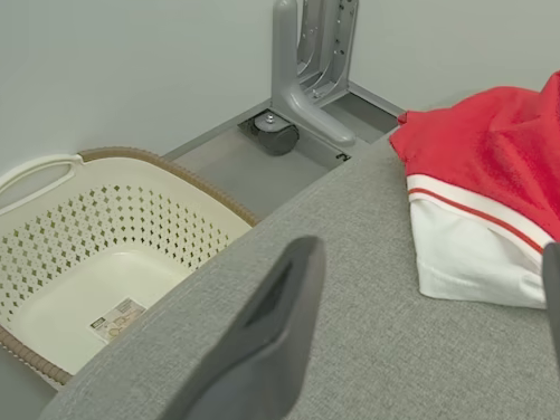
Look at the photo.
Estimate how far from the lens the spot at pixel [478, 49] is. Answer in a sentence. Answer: The spot at pixel [478, 49] sits about 23.5 in away.
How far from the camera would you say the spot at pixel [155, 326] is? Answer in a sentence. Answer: It's roughly 10.8 in from the lens.
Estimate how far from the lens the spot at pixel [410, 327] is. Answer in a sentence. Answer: That's 10.5 in.
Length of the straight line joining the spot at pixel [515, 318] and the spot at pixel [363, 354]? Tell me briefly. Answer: roughly 3.4 in
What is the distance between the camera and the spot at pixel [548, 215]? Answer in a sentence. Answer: I'd say 10.3 in.
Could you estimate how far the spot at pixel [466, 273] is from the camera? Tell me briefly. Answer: 10.5 in, roughly.
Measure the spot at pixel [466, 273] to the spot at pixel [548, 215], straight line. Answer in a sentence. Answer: That's roughly 2.1 in.
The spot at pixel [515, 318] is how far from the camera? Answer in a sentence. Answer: The camera is 10.5 in from the spot at pixel [515, 318].
